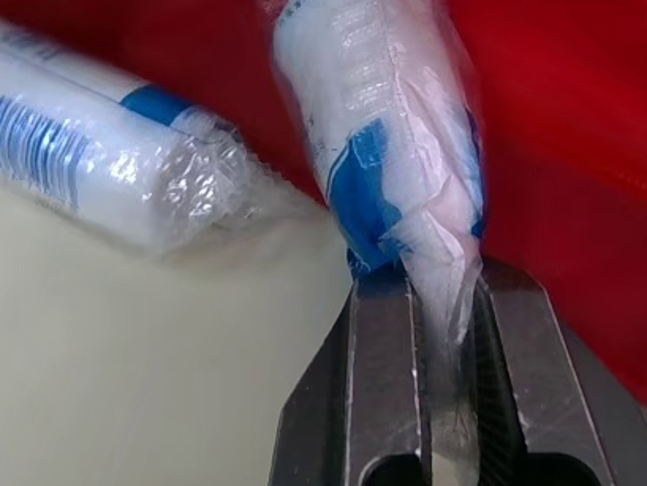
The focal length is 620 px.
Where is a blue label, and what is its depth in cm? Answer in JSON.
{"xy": [3, 133], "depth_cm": 13.4}
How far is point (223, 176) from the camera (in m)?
0.131
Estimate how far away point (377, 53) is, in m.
0.093
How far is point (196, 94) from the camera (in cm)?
14.3
